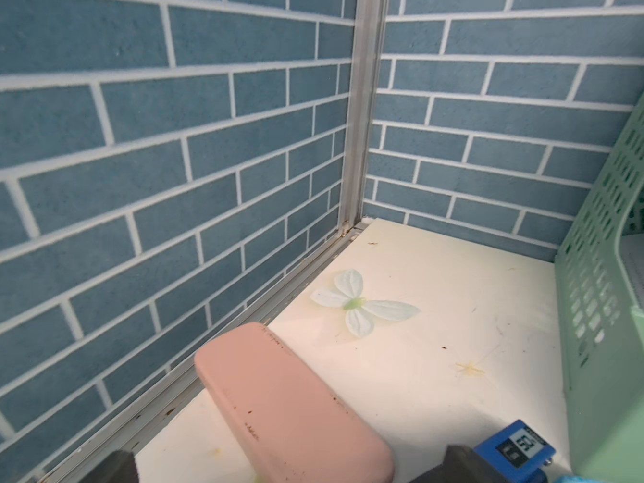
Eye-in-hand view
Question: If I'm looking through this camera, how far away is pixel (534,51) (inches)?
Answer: 16.6 in

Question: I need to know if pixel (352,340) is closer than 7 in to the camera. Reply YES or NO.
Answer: NO

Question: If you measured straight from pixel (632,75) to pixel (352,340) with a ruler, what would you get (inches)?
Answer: 15.5 in

